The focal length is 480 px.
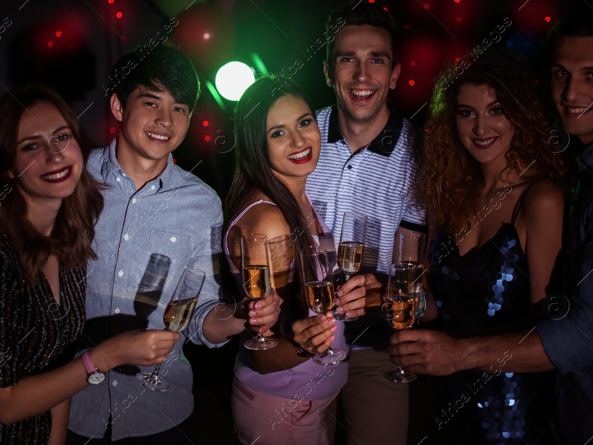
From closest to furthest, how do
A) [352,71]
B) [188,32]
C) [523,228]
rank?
[523,228]
[352,71]
[188,32]

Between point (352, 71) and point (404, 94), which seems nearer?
point (352, 71)

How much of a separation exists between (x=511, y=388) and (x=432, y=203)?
98 centimetres

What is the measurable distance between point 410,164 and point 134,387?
188cm

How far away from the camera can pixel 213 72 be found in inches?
158

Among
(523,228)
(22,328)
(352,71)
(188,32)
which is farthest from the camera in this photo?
(188,32)

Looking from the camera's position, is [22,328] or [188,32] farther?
[188,32]

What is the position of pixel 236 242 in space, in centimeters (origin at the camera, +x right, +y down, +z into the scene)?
(-26, 9, 212)

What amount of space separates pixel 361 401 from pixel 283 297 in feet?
3.11

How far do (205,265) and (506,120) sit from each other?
1578 millimetres

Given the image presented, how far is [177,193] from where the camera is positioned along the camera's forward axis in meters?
2.29

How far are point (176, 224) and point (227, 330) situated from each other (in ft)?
1.79

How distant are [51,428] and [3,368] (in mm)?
432

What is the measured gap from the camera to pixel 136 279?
7.04 feet

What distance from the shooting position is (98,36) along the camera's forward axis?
3417 mm

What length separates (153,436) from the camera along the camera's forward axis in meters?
2.16

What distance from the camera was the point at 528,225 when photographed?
203cm

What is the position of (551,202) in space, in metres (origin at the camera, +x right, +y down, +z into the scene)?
(1.07, -0.08, 2.00)

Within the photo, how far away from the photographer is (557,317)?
187 cm

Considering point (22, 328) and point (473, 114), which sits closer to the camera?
point (22, 328)

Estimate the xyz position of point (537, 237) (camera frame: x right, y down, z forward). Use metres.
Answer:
(1.01, 0.06, 2.00)

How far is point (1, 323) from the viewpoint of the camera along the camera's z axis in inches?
64.2

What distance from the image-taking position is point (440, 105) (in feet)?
8.51
